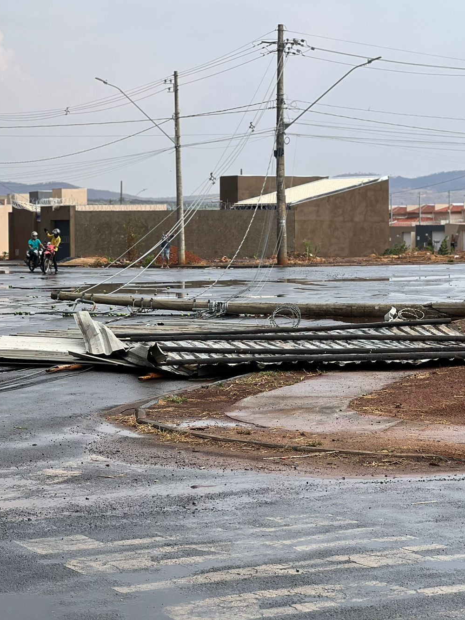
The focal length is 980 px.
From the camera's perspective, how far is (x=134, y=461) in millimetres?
8382

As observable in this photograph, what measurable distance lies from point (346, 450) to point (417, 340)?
7.17 m

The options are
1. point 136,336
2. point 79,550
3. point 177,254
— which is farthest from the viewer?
point 177,254

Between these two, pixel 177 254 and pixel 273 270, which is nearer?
pixel 273 270

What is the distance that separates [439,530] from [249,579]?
149cm

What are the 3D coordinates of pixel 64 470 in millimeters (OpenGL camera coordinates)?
(-1371, -1316, -8043)

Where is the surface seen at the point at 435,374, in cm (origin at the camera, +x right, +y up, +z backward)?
(268, -86, -1299)

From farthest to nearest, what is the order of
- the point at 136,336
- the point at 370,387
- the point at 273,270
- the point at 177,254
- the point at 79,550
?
the point at 177,254 → the point at 273,270 → the point at 136,336 → the point at 370,387 → the point at 79,550

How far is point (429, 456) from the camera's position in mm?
8171

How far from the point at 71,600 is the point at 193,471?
3.04 metres

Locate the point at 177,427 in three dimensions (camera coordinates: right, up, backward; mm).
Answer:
(-543, -1155, -9694)

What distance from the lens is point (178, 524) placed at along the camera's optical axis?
20.8ft

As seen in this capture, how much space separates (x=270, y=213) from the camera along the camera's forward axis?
225 ft

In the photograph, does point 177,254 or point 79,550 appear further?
point 177,254

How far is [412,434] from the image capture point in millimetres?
9203

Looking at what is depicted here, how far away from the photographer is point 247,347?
47.1 ft

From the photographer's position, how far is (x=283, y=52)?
52421mm

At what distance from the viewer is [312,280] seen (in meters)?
36.9

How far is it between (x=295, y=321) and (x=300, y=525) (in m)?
13.8

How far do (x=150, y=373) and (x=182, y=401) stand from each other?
96.1 inches

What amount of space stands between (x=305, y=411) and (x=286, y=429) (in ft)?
3.04

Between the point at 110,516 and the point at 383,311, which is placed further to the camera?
the point at 383,311

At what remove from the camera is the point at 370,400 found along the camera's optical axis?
1113 centimetres
